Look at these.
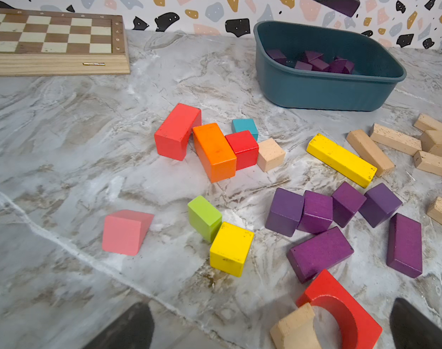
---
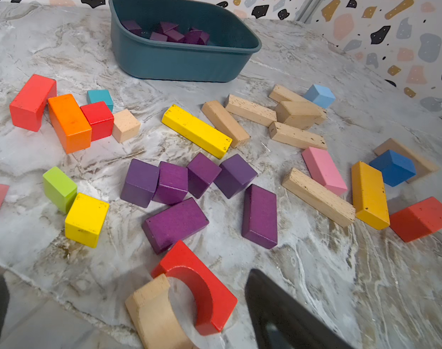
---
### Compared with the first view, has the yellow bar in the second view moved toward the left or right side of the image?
left

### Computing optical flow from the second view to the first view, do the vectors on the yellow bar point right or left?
right

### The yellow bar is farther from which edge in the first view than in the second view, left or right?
left

